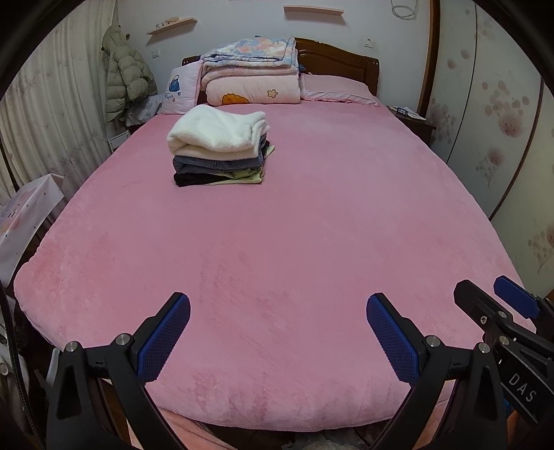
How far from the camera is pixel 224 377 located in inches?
9.12

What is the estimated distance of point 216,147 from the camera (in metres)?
0.502

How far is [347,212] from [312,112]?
86.3 centimetres

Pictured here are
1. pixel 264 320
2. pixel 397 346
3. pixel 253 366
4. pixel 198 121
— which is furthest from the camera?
pixel 198 121

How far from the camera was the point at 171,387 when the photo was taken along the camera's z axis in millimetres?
213

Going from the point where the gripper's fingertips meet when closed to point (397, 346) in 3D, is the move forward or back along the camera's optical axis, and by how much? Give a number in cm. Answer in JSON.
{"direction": "back", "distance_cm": 5.9}

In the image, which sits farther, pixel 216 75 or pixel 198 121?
pixel 216 75

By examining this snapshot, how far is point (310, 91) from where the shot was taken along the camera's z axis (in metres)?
1.313

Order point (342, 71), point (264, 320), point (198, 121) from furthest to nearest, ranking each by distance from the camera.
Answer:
point (342, 71) > point (198, 121) > point (264, 320)

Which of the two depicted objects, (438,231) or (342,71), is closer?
(438,231)

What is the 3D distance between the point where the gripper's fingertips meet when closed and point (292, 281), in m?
0.212

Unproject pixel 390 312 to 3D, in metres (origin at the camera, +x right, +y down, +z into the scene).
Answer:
(0.054, 0.037, 0.086)

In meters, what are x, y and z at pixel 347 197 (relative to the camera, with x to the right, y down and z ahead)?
(0.173, -0.090, 0.490)

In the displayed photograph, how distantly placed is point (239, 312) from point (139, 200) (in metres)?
0.420

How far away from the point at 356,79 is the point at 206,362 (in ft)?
6.926

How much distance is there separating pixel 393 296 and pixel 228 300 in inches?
10.64

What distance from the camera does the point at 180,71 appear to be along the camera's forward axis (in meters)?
1.011

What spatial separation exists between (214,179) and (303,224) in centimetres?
28.4

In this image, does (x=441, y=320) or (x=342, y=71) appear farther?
(x=342, y=71)

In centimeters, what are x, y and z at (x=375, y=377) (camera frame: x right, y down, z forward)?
(13.7, 19.7, 22.2)

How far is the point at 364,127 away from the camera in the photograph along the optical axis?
90.5 centimetres

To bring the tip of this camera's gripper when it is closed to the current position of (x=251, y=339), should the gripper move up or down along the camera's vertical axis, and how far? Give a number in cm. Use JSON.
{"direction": "down", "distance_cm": 11.1}

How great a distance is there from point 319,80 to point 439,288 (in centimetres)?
173.1

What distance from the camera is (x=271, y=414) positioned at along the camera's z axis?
19.7 cm

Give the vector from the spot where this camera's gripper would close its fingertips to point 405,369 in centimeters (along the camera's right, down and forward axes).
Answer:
(5.3, 2.0, -6.9)

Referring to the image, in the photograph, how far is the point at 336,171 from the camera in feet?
1.885

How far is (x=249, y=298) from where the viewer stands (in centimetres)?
31.5
